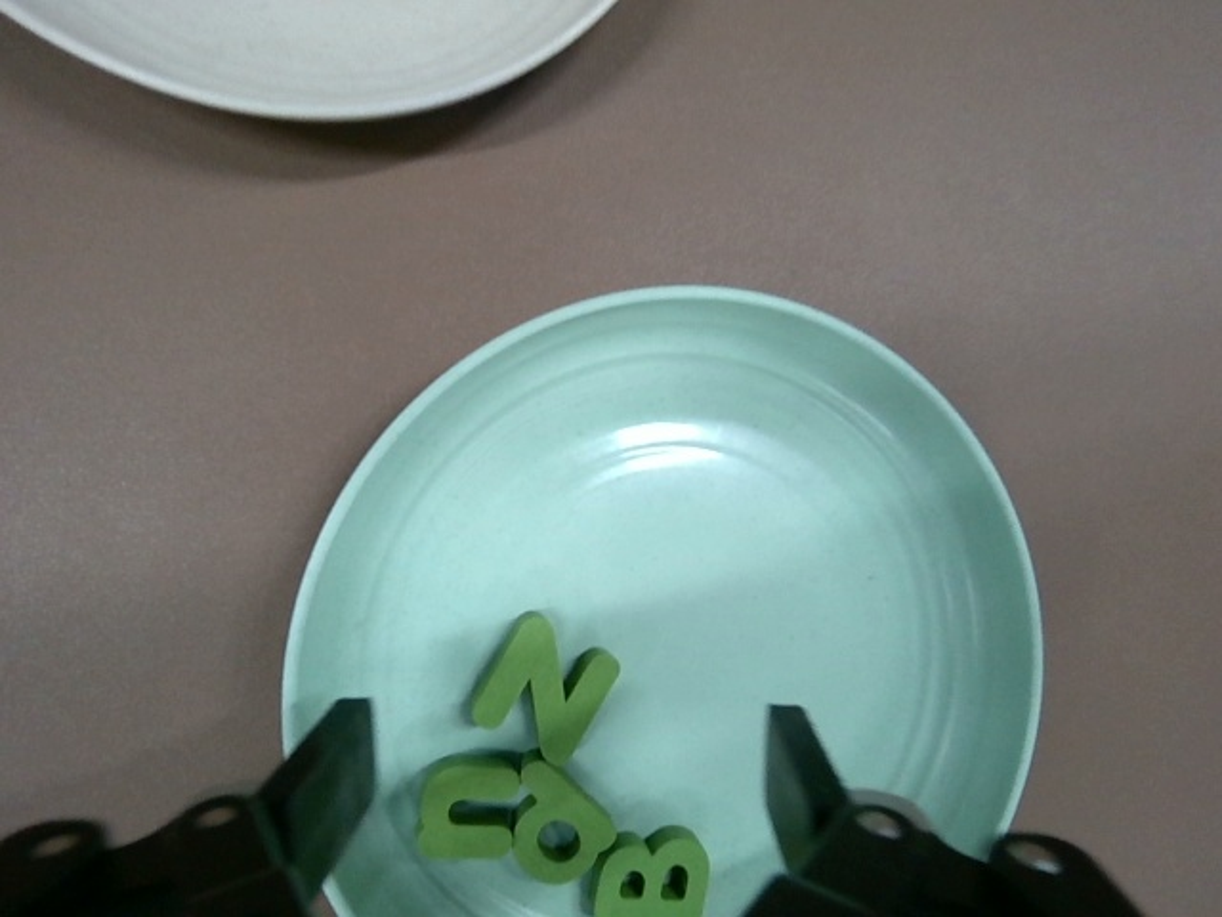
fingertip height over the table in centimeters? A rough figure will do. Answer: Around 4 cm.
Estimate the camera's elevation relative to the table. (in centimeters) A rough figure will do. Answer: Around 20 cm.
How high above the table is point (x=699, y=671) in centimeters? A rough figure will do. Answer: Around 0 cm.
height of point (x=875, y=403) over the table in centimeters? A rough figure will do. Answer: Around 2 cm.
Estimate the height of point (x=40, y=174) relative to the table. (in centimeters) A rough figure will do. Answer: Around 0 cm.
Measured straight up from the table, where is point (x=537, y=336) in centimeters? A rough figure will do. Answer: Around 3 cm.
